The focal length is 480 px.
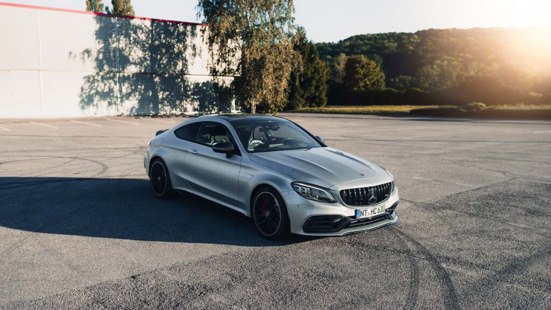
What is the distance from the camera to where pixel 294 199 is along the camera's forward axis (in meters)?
5.51

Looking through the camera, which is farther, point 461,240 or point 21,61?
point 21,61

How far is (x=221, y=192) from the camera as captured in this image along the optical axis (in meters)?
6.59

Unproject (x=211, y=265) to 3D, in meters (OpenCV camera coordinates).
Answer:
(-0.66, 1.14, 4.95)

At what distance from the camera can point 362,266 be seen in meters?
4.97

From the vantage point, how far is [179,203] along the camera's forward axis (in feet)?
25.3

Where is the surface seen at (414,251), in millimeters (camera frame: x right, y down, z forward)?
(1590, 1098, 5488)

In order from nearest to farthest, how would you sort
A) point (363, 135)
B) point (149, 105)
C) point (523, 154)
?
point (523, 154), point (363, 135), point (149, 105)

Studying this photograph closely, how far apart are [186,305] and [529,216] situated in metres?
5.50

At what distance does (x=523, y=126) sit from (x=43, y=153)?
25.7 metres

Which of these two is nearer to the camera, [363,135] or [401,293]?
[401,293]

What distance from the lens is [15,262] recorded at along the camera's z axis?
16.2 feet

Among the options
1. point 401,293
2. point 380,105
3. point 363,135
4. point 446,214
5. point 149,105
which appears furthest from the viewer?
point 380,105

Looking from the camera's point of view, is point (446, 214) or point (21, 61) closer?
point (446, 214)

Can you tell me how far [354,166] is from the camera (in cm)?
621

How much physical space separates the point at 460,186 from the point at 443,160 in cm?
385

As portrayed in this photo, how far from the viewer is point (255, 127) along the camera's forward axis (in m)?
7.00

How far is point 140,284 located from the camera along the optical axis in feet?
14.5

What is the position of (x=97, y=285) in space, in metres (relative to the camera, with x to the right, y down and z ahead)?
(-1.62, 1.19, 4.38)

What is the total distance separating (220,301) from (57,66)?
31480mm

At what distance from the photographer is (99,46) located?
33.0m

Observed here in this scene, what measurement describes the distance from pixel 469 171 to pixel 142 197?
746cm

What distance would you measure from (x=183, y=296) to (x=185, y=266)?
757 millimetres
